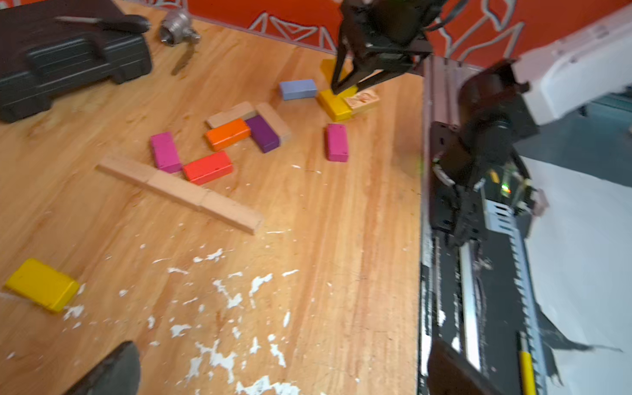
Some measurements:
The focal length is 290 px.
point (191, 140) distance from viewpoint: 41.4 centimetres
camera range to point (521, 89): 34.4 centimetres
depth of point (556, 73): 33.2 centimetres
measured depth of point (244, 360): 28.1 centimetres
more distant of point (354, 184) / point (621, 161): point (621, 161)
